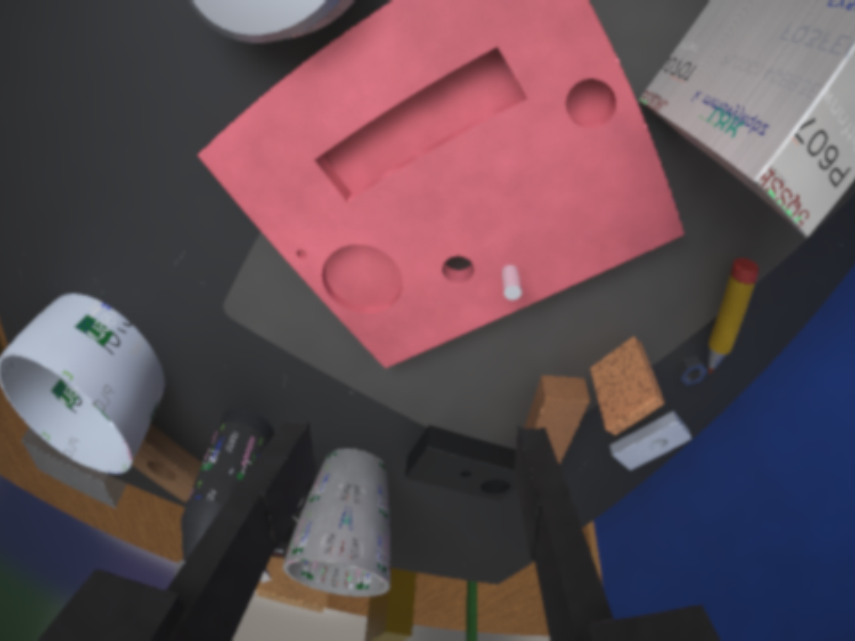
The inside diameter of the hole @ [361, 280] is 48 mm.
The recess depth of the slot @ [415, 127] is 12 mm.
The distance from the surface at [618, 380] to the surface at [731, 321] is 87 mm.
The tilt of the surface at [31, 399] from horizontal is 88 deg.
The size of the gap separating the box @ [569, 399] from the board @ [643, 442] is 51 mm.
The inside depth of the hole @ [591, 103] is 11 mm.
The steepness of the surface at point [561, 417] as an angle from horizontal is 0 deg.
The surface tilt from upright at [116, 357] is 4 deg.
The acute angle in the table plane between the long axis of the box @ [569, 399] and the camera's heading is 1 deg.
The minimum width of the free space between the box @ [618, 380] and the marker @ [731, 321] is 51 mm.
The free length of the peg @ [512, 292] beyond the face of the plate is 20 mm.
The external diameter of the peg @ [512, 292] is 9 mm.
